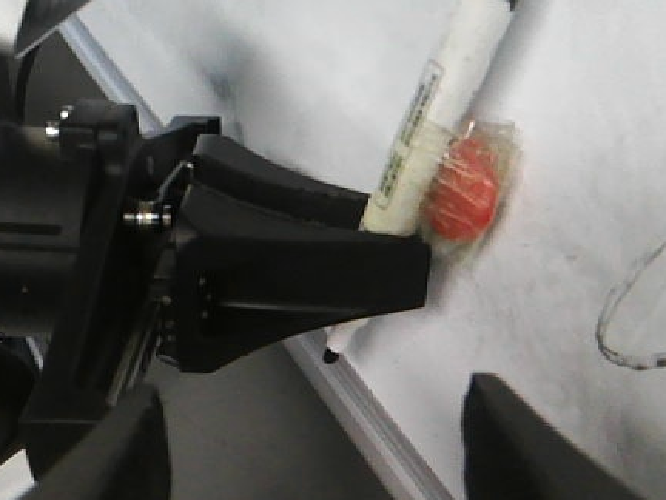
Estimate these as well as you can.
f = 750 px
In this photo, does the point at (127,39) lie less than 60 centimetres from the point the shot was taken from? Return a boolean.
True
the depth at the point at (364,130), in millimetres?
Estimated at 258 millimetres.
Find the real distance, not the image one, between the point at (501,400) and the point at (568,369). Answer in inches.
Somewhere around 4.4 inches.
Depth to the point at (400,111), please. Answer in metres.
The point at (400,111) sits about 0.241 metres away.
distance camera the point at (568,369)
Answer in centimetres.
20.7 centimetres from the camera.
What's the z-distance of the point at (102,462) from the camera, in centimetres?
Maybe 8.8 centimetres.
